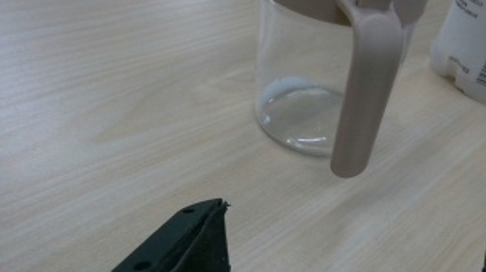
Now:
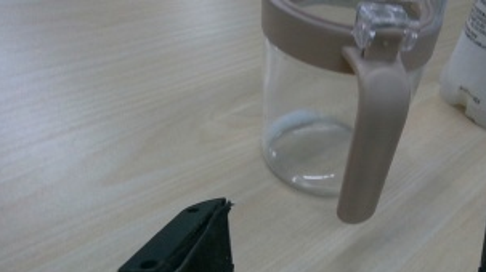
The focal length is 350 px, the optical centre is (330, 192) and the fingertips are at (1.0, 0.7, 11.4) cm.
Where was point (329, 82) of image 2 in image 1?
[324, 38]
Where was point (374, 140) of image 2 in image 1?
[367, 88]
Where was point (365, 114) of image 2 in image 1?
[358, 63]
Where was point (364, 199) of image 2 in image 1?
[357, 151]
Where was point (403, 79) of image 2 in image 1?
[397, 27]
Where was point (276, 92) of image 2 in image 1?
[270, 50]
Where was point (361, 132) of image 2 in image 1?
[354, 83]
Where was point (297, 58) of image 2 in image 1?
[291, 9]
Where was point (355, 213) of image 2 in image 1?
[347, 167]
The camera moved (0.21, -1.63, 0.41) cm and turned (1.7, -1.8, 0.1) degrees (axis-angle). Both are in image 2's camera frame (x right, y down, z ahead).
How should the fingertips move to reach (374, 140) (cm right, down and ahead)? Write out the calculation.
Same point in image 1: (367, 88)
Lens distortion: small
Without the rotation = (367, 88) rotated by (-1.7, 1.8, -0.1) degrees = (378, 99)
Shift in y = 99 - 140 = -41 px
Pixels from centre = 99 - 192 = -93 px
Depth = (focal length · move down - pixels from centre · move ahead) / shift = (350 · (-1.63) - (-93) · 0.41) / (-41) = (-570.5 - (-38.13)) / (-41) = -532.37 / (-41) = 13.0 cm
Right of the camera = (x - centre x) · depth / focal length = (374 - 330) · 13.0 / 350 = 1.6 cm
Down from the camera = (y - centre y) · depth / focal length = (140 - 192) · 13.0 / 350 = -1.9 cm
Offset = (right, down, depth) - fingertips = (1.6, -1.9, 13.0) - (1.0, 0.7, 11.4) = (0.6, -2.6, 1.6) cm
Would the fingertips close on that exact spot? no
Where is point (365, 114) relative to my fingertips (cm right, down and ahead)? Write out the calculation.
Same point in image 1: (358, 63)
Lens distortion: small
Without the rotation = (358, 63) rotated by (-1.7, 1.8, -0.1) degrees = (369, 74)
Shift in y = 74 - 114 = -40 px
Pixels from centre = 74 - 192 = -118 px
Depth = (focal length · move down - pixels from centre · move ahead) / shift = (350 · (-1.63) - (-118) · 0.41) / (-40) = (-570.5 - (-48.38)) / (-40) = -522.12 / (-40) = 13.1 cm
Right of the camera = (x - centre x) · depth / focal length = (365 - 330) · 13.1 / 350 = 1.3 cm
Down from the camera = (y - centre y) · depth / focal length = (114 - 192) · 13.1 / 350 = -2.9 cm
Offset = (right, down, depth) - fingertips = (1.3, -2.9, 13.1) - (1.0, 0.7, 11.4) = (0.3, -3.6, 1.7) cm
Would the fingertips close on that exact spot? no
